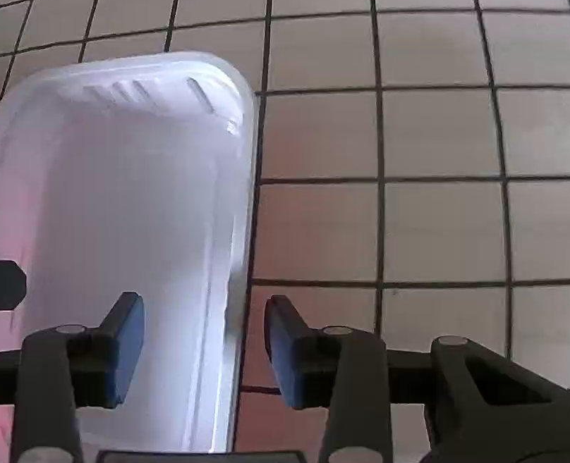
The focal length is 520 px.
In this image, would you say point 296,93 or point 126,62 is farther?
point 296,93

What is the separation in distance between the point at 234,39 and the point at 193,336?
13.8cm

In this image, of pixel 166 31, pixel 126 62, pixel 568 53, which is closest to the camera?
pixel 126 62

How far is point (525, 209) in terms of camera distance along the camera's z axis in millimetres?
189

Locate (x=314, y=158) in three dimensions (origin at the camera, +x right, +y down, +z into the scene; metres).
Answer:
(0.012, -0.029, 0.210)

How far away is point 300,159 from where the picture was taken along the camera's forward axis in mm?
211

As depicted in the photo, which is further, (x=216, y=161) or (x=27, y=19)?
(x=27, y=19)

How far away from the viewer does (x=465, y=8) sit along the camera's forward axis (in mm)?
216

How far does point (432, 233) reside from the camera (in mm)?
194

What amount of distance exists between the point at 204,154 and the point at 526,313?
13.3cm

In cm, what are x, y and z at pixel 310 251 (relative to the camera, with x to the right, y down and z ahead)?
(1.0, 0.8, 20.0)

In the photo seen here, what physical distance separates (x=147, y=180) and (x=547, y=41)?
184mm

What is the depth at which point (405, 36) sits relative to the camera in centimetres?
21.8

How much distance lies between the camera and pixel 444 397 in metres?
0.079

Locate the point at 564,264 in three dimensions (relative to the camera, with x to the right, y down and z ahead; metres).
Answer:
(0.107, 0.014, 0.181)

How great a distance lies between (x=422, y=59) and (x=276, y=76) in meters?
0.064

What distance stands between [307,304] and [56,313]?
0.093 m

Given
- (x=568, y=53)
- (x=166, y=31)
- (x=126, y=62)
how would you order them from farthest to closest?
(x=166, y=31), (x=568, y=53), (x=126, y=62)

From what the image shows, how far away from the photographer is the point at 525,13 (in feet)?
0.690

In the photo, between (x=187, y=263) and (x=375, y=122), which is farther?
(x=375, y=122)

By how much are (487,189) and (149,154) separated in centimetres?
13.0

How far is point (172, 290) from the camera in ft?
0.577

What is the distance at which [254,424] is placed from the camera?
17.6cm
